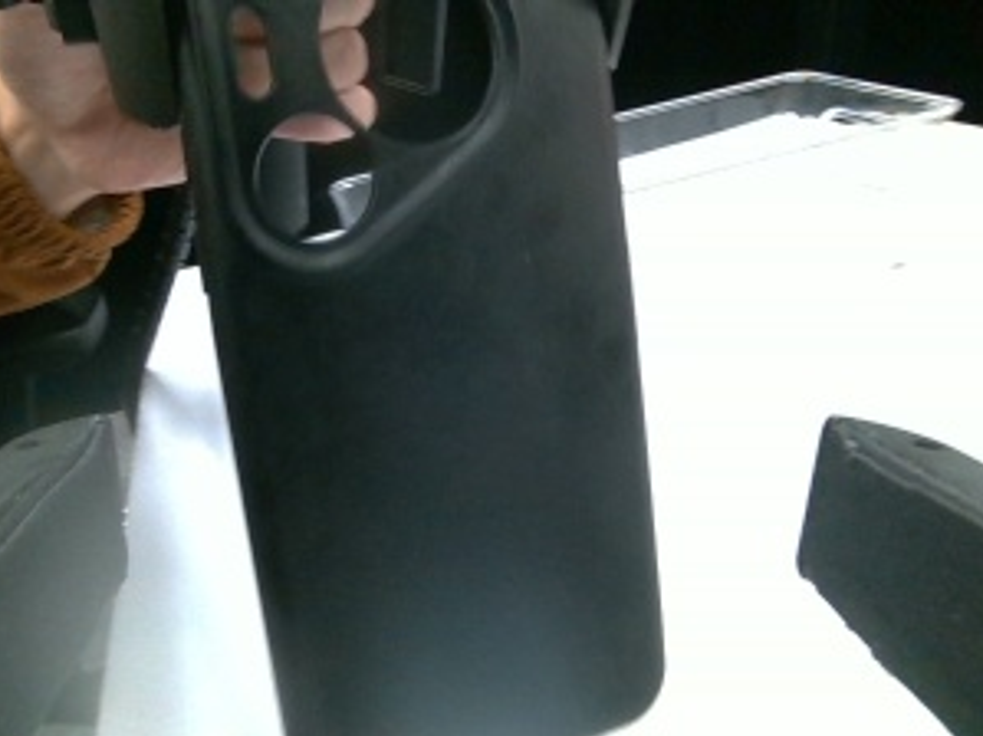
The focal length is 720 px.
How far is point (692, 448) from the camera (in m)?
0.26
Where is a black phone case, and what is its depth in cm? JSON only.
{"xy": [425, 336], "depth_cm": 11.6}
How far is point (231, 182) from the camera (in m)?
0.10
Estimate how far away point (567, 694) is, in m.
0.13
